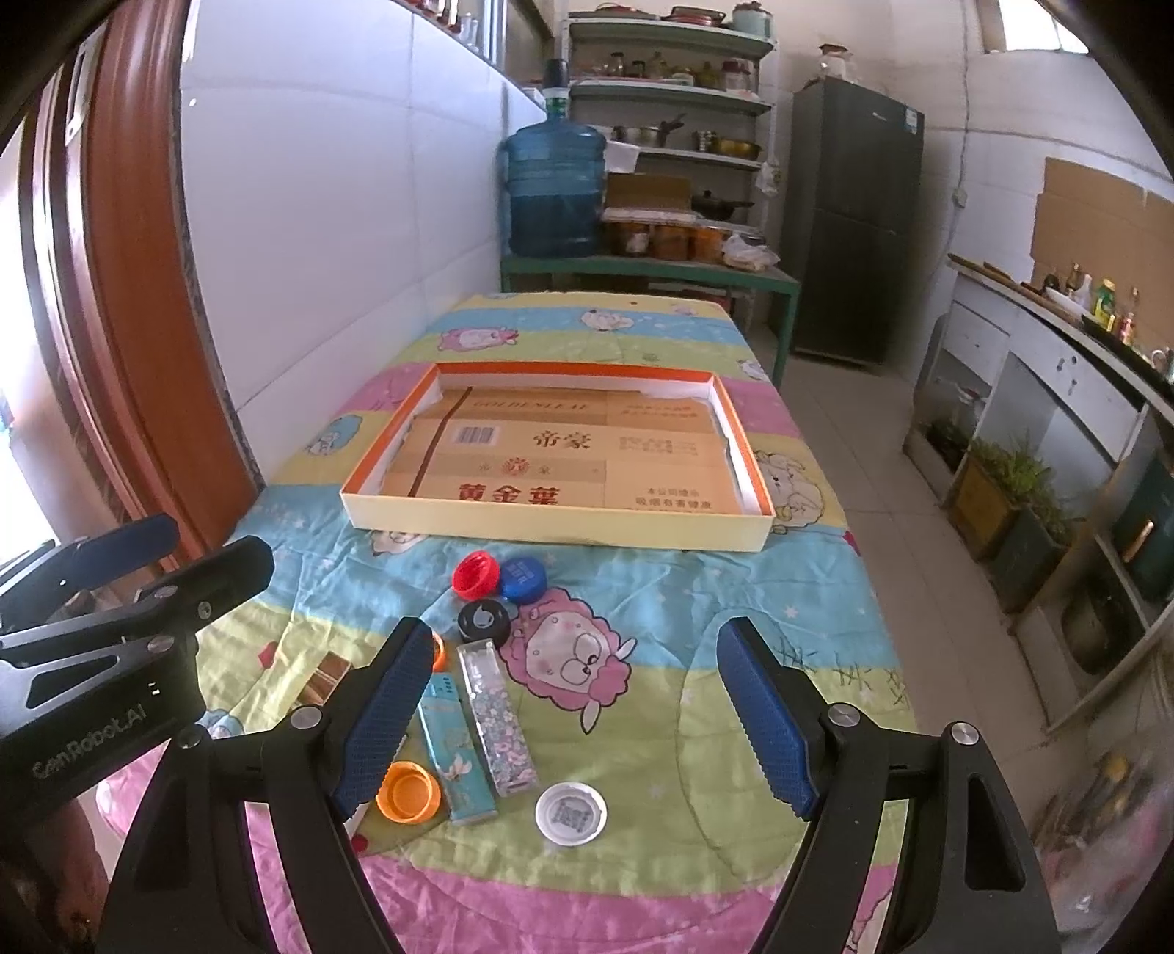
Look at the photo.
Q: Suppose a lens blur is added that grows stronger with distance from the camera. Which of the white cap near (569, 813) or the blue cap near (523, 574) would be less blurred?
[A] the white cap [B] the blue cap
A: [A] the white cap
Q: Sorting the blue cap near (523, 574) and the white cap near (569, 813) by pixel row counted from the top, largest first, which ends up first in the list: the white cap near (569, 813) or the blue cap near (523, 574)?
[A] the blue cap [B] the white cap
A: [B] the white cap
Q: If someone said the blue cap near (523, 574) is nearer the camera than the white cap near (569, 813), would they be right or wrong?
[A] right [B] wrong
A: [B] wrong
